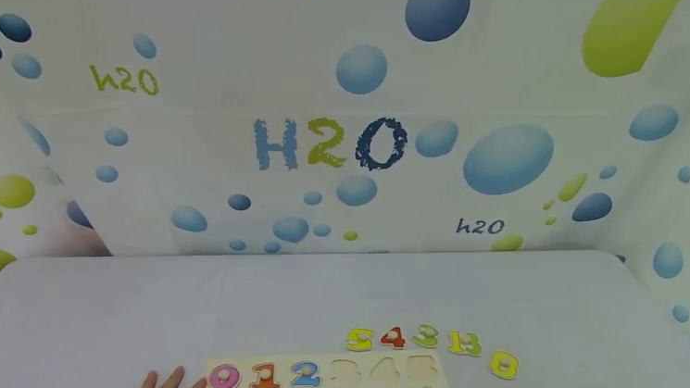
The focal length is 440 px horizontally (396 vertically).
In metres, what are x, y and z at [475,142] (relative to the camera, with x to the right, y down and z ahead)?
(0.177, -0.075, 0.630)

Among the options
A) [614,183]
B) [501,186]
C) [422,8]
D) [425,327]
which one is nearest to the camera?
[422,8]

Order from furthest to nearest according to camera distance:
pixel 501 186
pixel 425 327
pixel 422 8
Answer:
1. pixel 501 186
2. pixel 425 327
3. pixel 422 8

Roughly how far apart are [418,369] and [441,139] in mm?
335

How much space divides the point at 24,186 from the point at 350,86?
0.490 m

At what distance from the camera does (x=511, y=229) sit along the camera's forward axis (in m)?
0.771

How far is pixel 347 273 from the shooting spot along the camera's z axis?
0.696 m

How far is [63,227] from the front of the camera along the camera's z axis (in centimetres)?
67.6

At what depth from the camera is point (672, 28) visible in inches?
25.54

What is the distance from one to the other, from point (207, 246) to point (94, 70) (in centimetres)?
32.3

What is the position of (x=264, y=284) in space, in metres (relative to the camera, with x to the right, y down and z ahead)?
(-0.125, 0.155, 0.668)

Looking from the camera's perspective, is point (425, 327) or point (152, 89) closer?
point (152, 89)

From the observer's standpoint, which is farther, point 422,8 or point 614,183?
point 614,183

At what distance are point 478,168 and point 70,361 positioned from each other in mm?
614

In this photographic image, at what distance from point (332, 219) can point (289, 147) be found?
0.508 ft

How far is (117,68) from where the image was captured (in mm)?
519

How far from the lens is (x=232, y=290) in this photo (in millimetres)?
658

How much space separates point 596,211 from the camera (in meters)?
0.784

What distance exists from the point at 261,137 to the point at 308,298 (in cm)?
26.5

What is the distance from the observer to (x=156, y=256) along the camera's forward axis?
0.713 metres

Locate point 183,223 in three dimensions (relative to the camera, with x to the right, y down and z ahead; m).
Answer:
(-0.250, 0.052, 0.676)

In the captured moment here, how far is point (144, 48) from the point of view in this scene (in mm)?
493
